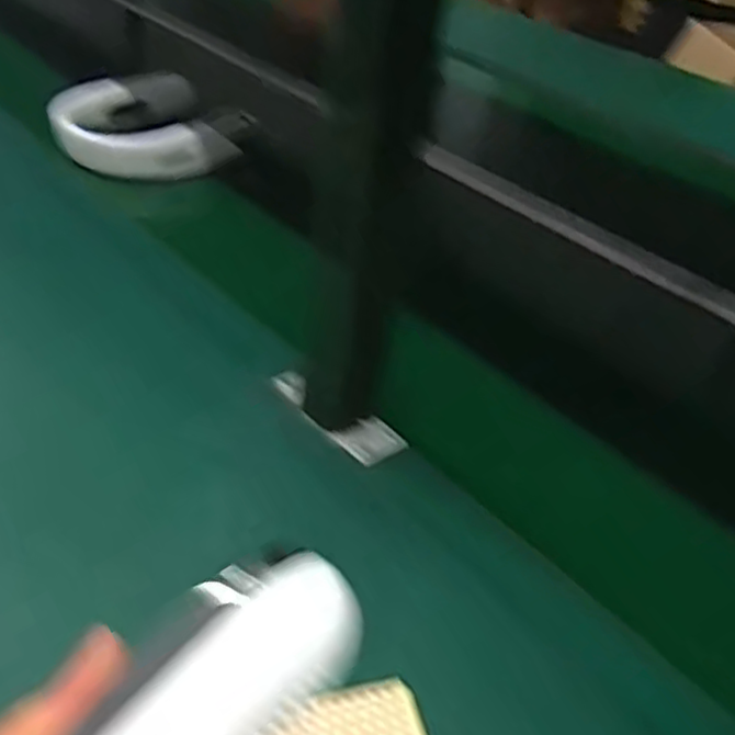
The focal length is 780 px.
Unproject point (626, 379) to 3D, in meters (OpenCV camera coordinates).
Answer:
(0.281, 0.012, 0.844)

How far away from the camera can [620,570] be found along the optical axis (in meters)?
0.50

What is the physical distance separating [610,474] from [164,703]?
0.43 m

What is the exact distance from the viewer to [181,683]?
14.9 cm

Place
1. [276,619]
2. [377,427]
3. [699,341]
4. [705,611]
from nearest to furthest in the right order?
1. [276,619]
2. [705,611]
3. [377,427]
4. [699,341]

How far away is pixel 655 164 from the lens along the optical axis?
1088 millimetres

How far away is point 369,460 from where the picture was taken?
20.77 inches

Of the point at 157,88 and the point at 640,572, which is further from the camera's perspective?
the point at 157,88

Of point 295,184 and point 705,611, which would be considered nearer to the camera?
point 705,611

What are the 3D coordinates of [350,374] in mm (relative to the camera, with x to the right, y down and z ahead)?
(-12, 5, 550)

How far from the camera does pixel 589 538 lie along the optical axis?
0.52m

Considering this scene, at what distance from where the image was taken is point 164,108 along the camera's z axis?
96.8 cm

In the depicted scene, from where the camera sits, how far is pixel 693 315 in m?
0.81

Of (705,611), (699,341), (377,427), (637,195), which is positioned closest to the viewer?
(705,611)

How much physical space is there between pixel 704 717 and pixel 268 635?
34.3cm

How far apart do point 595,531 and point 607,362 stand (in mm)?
380

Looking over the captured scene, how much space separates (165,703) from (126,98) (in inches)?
36.16

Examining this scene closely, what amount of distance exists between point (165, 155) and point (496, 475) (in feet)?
1.78

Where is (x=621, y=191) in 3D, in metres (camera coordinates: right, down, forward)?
(0.361, -0.250, 1.107)

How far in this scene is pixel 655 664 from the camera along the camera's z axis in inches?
16.92

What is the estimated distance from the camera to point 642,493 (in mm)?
518

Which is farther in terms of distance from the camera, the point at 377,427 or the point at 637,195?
the point at 637,195

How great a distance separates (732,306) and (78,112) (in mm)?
751
